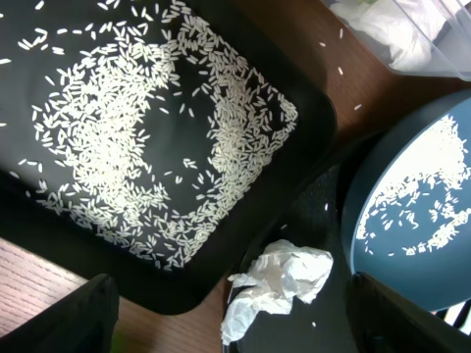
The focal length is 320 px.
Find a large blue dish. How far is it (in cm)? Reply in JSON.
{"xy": [439, 277], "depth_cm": 30.2}
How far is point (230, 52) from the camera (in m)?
0.217
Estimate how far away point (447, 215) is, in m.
0.297
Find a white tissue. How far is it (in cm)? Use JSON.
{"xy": [287, 273], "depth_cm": 24.1}
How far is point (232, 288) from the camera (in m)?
0.251
